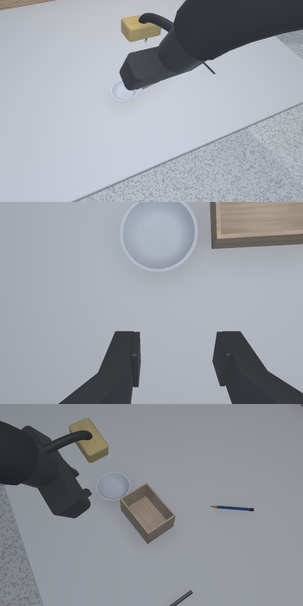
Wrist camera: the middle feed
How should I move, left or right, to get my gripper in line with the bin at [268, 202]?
right
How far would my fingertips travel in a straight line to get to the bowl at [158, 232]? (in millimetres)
151 millimetres from the fingertips.
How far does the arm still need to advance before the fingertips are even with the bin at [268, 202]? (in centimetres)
The bin at [268, 202]: 14.4 centimetres.
